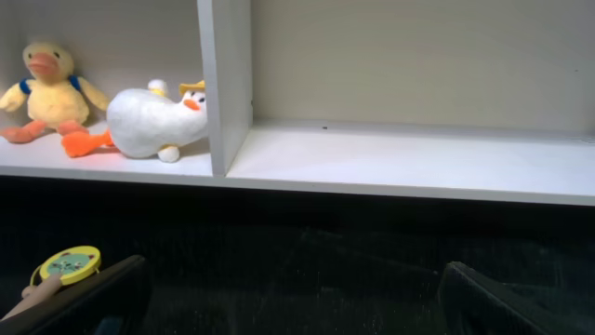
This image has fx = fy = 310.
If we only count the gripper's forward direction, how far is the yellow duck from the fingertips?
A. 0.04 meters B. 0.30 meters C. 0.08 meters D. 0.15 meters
B.
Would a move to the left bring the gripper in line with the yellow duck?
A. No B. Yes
B.
